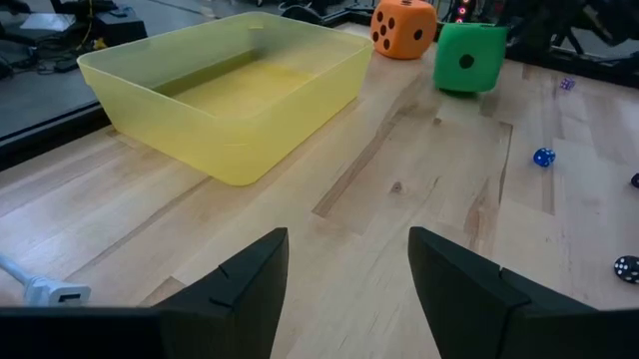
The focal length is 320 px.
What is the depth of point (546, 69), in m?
0.565
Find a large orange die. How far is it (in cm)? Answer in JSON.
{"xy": [404, 18], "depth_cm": 49.5}
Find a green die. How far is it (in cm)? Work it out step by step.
Pixel: (471, 44)
Edges: (466, 90), (473, 23)
Size in the image = sqrt((473 - 466)**2 + (90 - 23)**2) = 67 px
Physical size ~ 8.3 cm
Distance = focal length * physical size / size in the image = 320 * 8.3 / 67 = 39.6 cm
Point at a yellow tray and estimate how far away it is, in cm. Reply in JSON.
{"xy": [223, 89], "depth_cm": 39.7}
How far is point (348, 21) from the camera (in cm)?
69.4
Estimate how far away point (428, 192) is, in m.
0.279
